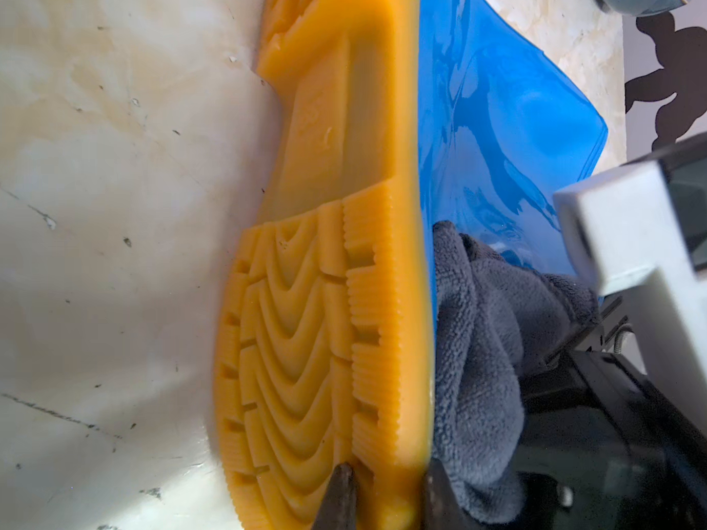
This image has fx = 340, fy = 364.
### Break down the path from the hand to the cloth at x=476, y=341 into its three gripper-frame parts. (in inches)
1.2 inches right, 1.0 inches up and 1.1 inches forward, gripper frame.

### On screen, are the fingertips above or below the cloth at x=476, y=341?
The fingertips appear below the cloth at x=476, y=341 in the picture.

